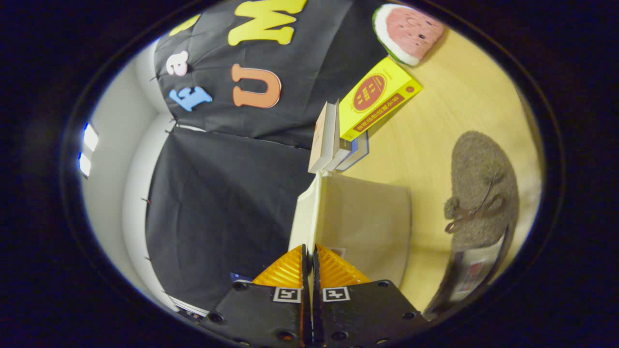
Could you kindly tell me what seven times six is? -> Forty-two
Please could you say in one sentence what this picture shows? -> It shows a fisheye view of a gripper at a wooden table holding assorted items, with a black cloth backdrop bearing colourful letters.
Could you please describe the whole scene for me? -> A gripper with orange ridged fingers is reaching towards a beige container on a pale wooden table, seen through a round fisheye view. Around it are a yellow box, some book-like items, a watermelon-patterned item and a brown fuzzy shoe. Behind the table hangs a black cloth decorated with colourful letters.
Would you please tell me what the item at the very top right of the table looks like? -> A watermelon slice
Which one's further back, the black cloth wall at (227, 193) or the point at (295, 108)? -> the black cloth wall at (227, 193)
